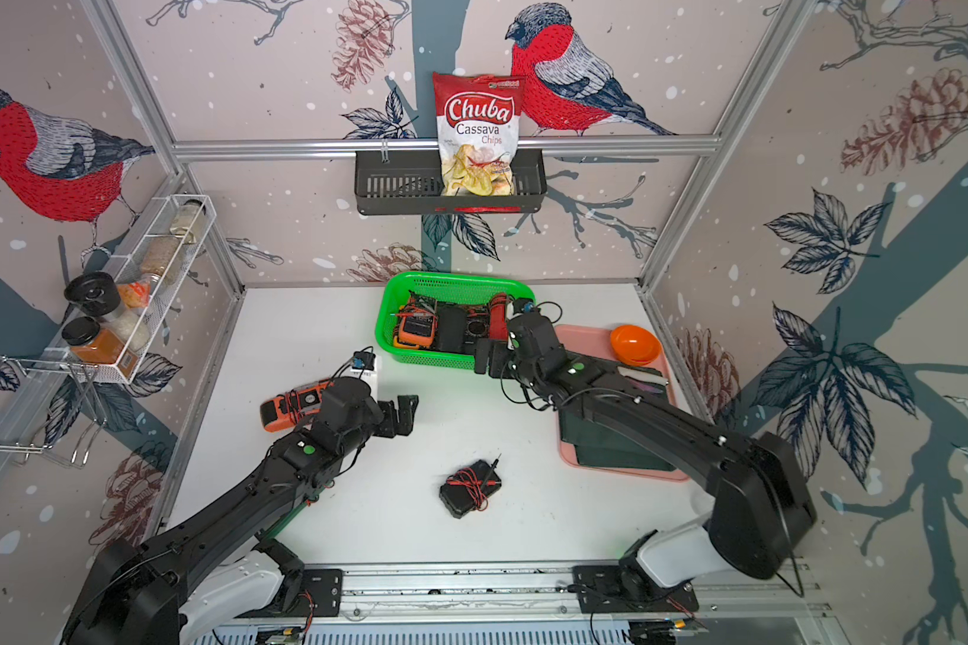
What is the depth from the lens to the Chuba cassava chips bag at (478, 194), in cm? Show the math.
Physical span ≈ 14.8 cm
Edges: (442, 195), (514, 193)
Span in pixels = √((514 − 442)² + (195 − 193)²) = 72 px
Focal length ≈ 430 px
Distance from the camera = focal length × physical span ÷ span in pixels = 430 × 14.8 ÷ 72 = 88.4 cm
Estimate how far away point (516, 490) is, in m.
0.864
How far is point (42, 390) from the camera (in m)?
0.608
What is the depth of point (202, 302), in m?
1.117
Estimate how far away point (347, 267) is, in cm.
124.0
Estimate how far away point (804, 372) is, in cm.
77.2
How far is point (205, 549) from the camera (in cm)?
44.7
